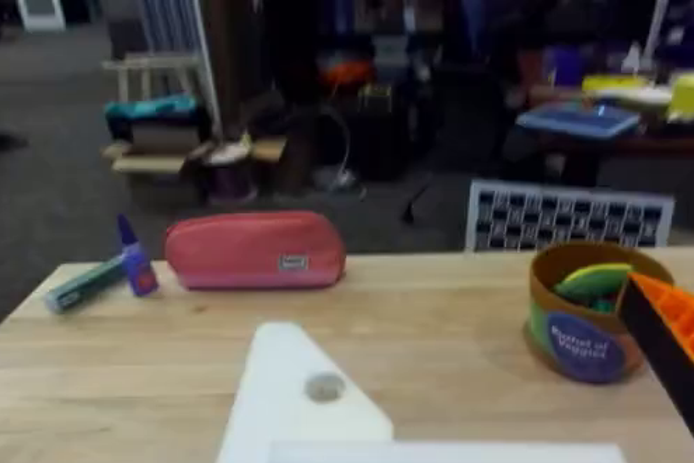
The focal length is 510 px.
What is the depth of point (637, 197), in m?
1.590
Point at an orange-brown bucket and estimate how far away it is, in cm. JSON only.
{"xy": [590, 326], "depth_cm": 47.4}
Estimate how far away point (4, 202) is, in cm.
329.5
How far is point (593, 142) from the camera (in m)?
1.458
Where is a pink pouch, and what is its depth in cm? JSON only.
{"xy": [254, 250], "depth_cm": 66.7}
